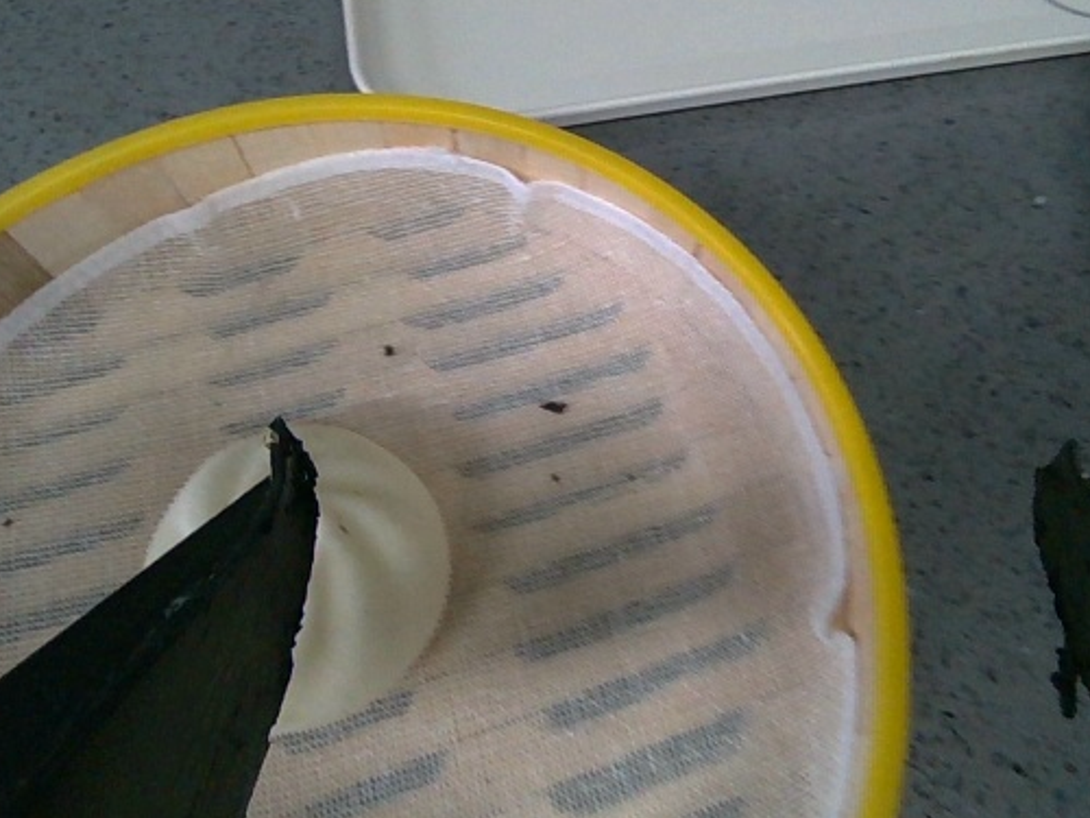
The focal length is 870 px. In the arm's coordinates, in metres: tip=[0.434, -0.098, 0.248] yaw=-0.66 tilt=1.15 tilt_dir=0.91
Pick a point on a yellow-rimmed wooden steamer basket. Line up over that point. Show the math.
Yellow-rimmed wooden steamer basket: pixel (454, 282)
Spot straight below the gripper: (629, 687)
Offset right in the image ≈ -0.044 m
Offset up in the image ≈ 0.095 m
Image right, in the arm's axes = (cos(yaw), sin(yaw)) = (cos(-0.66), sin(-0.66)) = (0.790, -0.613)
Image up, in the arm's axes = (-sin(yaw), cos(yaw)) = (0.613, 0.790)
Move = offset right * image right + offset up * image up = -0.044 * (0.790, -0.613) + 0.095 * (0.613, 0.790) = (0.023, 0.102) m
New position = tip + move = (0.434, -0.098) + (0.023, 0.102) = (0.457, 0.004) m
Distance to move = sqrt(0.023^2 + 0.102^2) = 0.105 m
Lined up to begin with (within 0.02 m)? 0.105 >= 0.02, so no
